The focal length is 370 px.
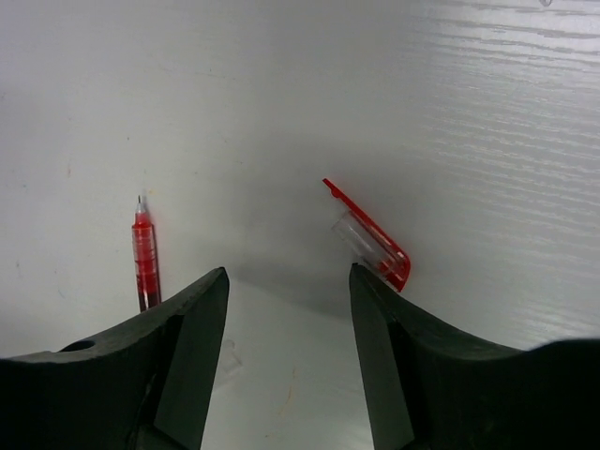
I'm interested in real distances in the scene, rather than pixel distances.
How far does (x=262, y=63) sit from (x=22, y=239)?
180 mm

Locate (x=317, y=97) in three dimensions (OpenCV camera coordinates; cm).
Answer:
(0.6, -4.9, 13.8)

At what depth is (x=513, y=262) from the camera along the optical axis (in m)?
0.129

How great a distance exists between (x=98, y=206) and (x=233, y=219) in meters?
0.079

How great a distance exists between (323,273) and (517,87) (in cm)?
9.5

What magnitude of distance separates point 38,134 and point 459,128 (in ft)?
0.665

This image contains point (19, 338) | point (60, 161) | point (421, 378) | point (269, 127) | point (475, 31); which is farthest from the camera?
point (19, 338)

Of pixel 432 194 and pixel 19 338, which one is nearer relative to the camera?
pixel 432 194

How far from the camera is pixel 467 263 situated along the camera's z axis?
135mm

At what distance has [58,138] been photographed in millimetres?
187

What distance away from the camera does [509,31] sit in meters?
0.114

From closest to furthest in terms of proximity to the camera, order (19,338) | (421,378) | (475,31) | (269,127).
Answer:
(421,378)
(475,31)
(269,127)
(19,338)

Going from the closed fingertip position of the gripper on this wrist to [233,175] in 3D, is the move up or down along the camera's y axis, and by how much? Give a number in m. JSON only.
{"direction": "up", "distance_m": 0.041}

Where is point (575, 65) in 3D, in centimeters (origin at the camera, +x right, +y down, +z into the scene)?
(8.2, -4.9, 11.0)

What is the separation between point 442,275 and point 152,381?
105 millimetres

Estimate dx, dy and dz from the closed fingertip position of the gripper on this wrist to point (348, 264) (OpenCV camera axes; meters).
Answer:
(0.024, -0.004, 0.002)

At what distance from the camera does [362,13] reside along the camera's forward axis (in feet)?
0.414

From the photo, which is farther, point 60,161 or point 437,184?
point 60,161

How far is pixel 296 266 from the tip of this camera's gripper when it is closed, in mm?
10

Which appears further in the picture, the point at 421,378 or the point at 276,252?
the point at 276,252

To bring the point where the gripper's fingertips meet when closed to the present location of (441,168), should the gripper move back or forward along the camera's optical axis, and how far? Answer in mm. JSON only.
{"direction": "back", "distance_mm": 19}

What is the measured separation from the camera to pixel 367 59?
129 mm

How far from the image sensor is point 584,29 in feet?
0.354

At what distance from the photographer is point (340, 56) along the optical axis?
132 millimetres

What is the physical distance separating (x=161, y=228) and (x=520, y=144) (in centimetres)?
15.4

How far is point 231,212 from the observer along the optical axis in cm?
16.3

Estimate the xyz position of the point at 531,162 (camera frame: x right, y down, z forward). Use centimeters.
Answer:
(7.5, -2.1, 12.0)
